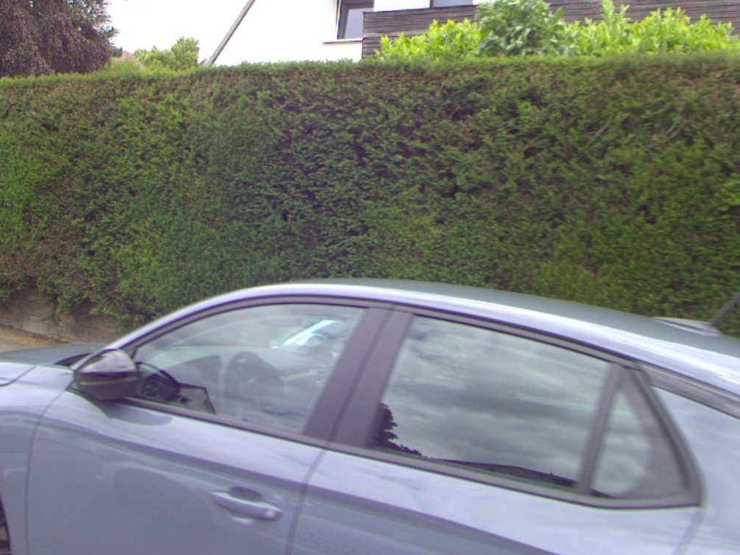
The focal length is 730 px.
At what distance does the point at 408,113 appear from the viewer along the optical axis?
17.3 ft

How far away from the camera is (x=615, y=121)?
4686mm

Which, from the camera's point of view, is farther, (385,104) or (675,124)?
(385,104)

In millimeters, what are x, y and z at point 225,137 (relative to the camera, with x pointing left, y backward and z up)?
(1211, -5951, 1128)

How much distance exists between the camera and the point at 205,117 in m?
6.07

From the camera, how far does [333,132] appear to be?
18.1 ft

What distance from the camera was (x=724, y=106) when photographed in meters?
4.45

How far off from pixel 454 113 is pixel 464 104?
0.10 metres

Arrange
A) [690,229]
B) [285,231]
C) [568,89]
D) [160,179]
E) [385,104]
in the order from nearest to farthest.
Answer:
[690,229] < [568,89] < [385,104] < [285,231] < [160,179]

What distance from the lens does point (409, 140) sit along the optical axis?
17.4 ft

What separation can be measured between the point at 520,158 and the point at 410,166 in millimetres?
809

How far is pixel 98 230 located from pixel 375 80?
3.25 meters

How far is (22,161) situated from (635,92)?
228 inches

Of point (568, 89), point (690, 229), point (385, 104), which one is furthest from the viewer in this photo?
point (385, 104)

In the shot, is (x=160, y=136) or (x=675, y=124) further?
(x=160, y=136)

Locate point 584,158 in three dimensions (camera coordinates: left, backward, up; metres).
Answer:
(-1.35, -4.77, 0.73)

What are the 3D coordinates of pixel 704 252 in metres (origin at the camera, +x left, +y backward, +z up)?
(-1.92, -4.44, 0.14)

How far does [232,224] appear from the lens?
237 inches

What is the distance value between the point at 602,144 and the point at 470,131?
882 mm

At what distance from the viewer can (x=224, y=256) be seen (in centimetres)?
600

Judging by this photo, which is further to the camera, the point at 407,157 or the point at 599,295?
the point at 407,157

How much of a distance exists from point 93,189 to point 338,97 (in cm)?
273

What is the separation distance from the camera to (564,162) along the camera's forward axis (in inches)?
193
